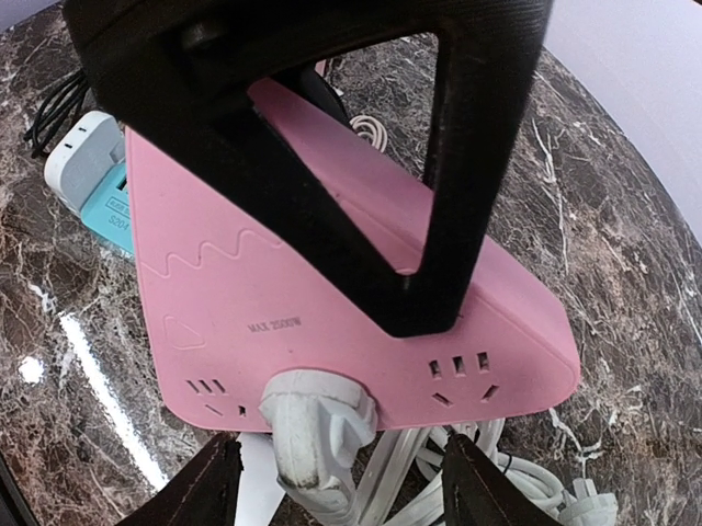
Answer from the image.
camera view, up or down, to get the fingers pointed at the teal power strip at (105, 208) up
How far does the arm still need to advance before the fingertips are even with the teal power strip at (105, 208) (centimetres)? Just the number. 12.3
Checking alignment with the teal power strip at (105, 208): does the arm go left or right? left
